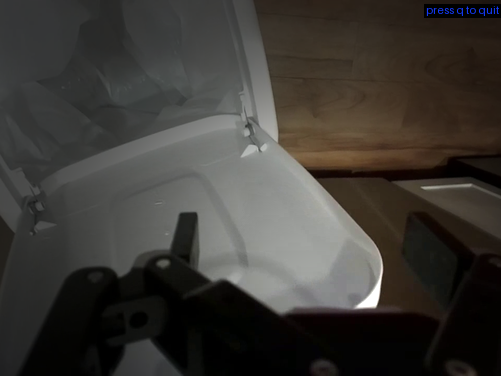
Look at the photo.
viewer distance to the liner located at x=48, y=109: 519 millimeters
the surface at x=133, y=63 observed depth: 615 millimeters
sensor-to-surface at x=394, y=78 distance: 1157 millimeters
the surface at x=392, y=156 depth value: 1256 millimeters
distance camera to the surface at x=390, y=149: 1244 millimeters
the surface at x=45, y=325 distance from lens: 86 millimeters
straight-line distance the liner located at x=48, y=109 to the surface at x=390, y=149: 1028 millimeters
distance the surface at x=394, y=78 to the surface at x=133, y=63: 828 millimeters
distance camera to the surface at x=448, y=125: 1283 millimeters
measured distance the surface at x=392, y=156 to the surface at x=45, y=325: 1280 millimeters
